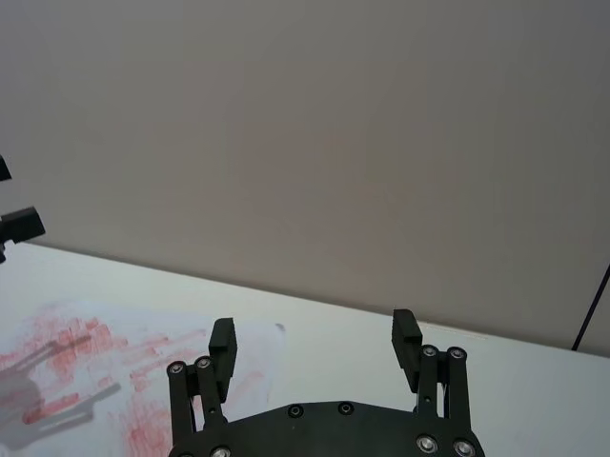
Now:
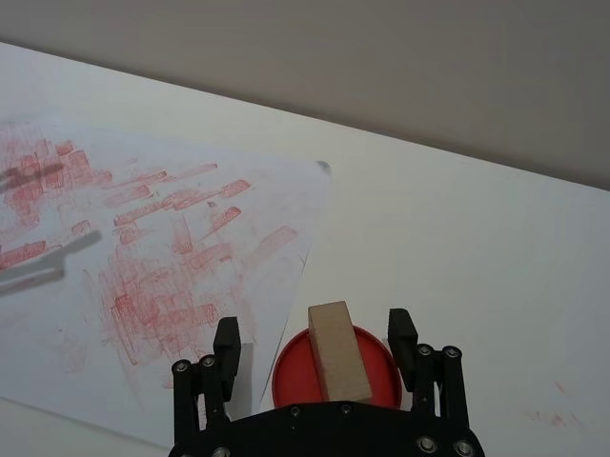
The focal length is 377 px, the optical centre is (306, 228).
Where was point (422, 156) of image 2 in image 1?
[345, 316]
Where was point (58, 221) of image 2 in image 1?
[88, 377]
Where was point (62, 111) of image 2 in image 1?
[90, 296]
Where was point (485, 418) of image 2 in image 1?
out of view
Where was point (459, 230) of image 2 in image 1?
[371, 365]
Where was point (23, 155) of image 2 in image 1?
[60, 330]
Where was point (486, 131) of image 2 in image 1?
[383, 298]
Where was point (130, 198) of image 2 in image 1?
[141, 357]
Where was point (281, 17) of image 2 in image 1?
[249, 234]
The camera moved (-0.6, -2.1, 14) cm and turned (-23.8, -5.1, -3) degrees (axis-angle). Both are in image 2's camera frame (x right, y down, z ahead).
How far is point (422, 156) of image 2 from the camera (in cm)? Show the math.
Match in image 1: (345, 316)
Lens distortion: small
Without the rotation = (345, 316) rotated by (23.8, 5.1, 3) degrees = (379, 160)
Parallax in x = 379 - 422 = -43 px
Pixels from centre = 379 - 306 = 73 px
Depth = (focal length * move right - pixels from centre * move ahead) / parallax = (377 * (-0.6) - 73 * 14) / (-43) = (-226.2 - 1022) / (-43) = -1248.2 / (-43) = 29.0 cm
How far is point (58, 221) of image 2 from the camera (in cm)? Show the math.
Match in image 1: (88, 377)
Lens distortion: small
Without the rotation = (88, 377) rotated by (23.8, 5.1, 3) degrees = (140, 201)
Parallax in x = 140 - 58 = 82 px
Pixels from centre = 140 - 306 = -166 px
Depth = (focal length * move right - pixels from centre * move ahead) / parallax = (377 * (-0.6) - (-166) * 14) / 82 = (-226.2 - (-2324)) / 82 = 2097.8 / 82 = 25.6 cm
